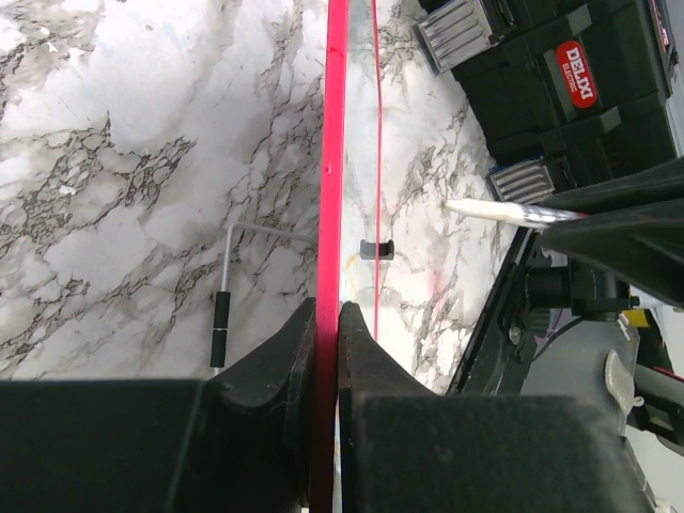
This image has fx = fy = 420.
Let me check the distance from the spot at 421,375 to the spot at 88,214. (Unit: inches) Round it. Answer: 14
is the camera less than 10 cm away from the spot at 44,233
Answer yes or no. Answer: No.
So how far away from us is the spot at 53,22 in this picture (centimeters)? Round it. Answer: 25
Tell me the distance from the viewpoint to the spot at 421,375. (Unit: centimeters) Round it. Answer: 46
